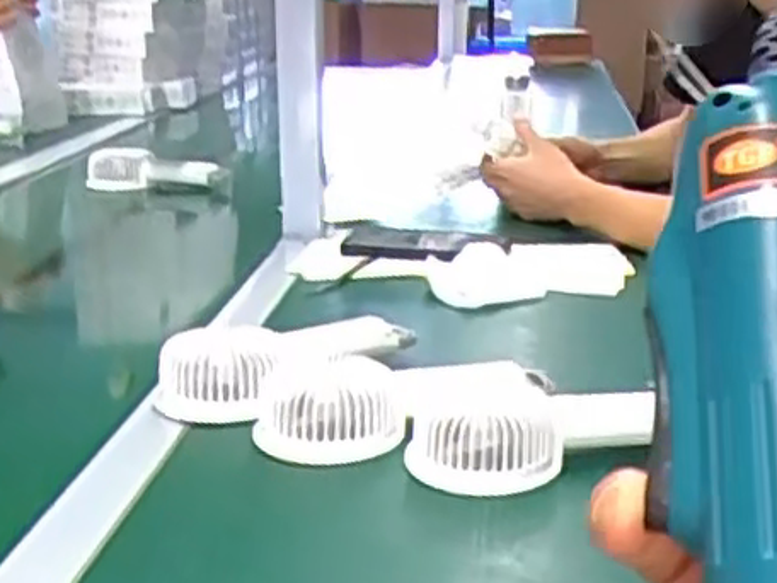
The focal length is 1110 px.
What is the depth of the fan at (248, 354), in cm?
74.5
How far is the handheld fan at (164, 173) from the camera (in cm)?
136.3
